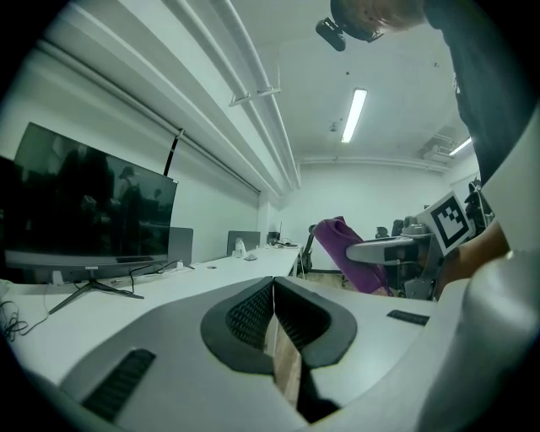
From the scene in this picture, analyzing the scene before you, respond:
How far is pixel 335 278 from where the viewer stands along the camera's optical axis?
7.896ft

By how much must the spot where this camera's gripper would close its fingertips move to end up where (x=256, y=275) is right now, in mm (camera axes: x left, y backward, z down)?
(94, -604, 309)

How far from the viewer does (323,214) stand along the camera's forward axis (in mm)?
2996

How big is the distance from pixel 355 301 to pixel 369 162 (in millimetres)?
3837

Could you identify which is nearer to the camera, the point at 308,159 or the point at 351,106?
the point at 351,106

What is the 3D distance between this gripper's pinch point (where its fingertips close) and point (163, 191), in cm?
56.3

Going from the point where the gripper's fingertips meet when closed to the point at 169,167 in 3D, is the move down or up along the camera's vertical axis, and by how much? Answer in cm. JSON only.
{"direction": "up", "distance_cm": 41.8}

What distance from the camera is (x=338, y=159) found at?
9.340ft

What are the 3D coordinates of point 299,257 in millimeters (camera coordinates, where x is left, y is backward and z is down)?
(-471, -2015, 710)

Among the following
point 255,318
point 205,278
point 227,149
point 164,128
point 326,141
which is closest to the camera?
point 255,318

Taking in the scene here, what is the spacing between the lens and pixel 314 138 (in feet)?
8.684

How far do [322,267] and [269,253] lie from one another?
1.975 metres

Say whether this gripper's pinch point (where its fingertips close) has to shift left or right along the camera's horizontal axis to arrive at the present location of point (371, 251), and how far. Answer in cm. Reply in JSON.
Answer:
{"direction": "right", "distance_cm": 13.2}

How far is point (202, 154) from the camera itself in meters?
1.092

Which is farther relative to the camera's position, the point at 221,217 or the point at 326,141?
the point at 326,141

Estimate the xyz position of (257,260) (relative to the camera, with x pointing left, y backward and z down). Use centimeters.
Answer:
(12.2, -109.7, 40.7)

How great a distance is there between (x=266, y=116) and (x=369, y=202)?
3.011m

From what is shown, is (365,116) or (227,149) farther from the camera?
(365,116)

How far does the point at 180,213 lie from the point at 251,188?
1.395 m

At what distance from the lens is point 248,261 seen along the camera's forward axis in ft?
3.325

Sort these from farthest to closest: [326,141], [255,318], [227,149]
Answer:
[326,141] > [227,149] > [255,318]

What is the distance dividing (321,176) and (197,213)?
302.5 cm

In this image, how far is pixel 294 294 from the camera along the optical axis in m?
0.079

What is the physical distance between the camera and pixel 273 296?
0.098m

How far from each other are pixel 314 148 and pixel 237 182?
234.1 centimetres

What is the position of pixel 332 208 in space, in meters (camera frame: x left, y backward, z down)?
(-1.491, -2.958, -0.148)

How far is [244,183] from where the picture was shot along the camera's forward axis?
191.2 centimetres
